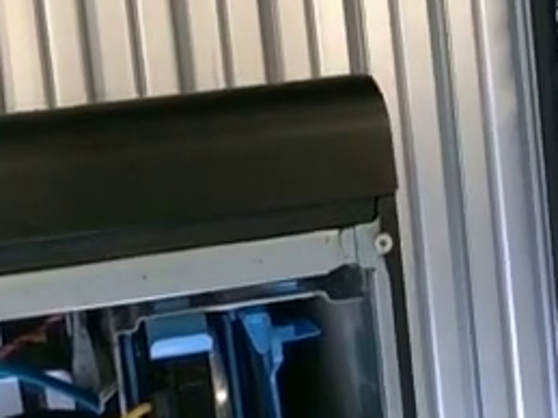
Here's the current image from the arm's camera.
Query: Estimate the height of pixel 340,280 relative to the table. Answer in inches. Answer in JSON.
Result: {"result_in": 6.2}
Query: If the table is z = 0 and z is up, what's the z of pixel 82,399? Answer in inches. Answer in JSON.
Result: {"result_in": 4.5}
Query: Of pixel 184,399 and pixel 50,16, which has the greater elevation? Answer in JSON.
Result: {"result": "pixel 184,399"}
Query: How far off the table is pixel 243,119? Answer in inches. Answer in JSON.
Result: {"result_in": 6.7}
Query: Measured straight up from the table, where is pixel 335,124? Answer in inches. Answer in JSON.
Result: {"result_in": 6.8}
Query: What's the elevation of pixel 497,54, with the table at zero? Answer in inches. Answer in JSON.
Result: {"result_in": 0.0}
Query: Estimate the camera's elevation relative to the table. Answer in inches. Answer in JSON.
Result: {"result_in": 14.9}
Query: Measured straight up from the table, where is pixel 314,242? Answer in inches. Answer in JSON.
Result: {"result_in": 6.8}
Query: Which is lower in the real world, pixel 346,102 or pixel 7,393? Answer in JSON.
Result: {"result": "pixel 7,393"}
